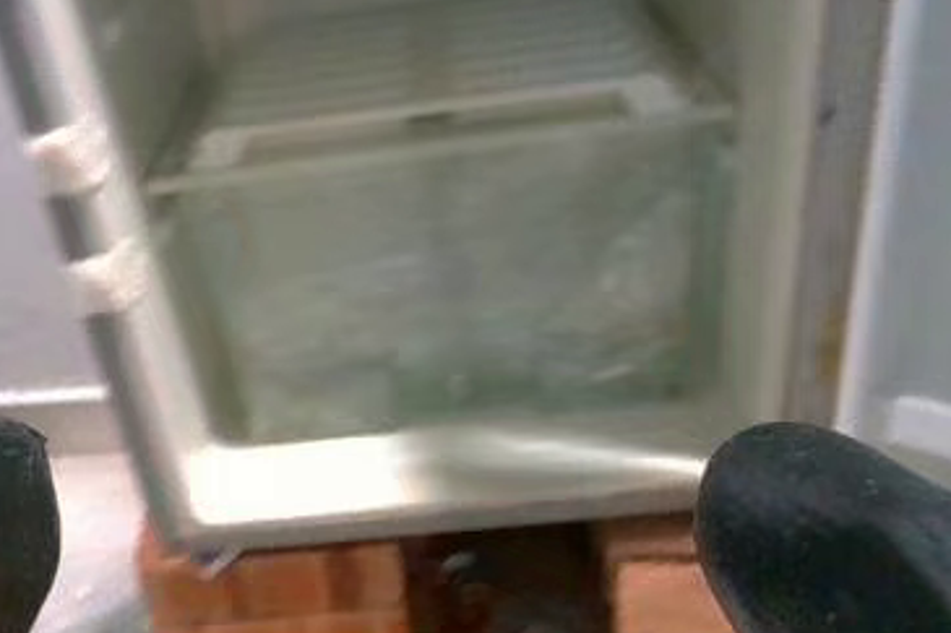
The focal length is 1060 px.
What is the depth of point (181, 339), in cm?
76.5
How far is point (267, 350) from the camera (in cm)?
79.2
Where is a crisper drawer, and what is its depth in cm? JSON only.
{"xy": [423, 285], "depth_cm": 75.7}
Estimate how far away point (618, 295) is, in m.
0.751
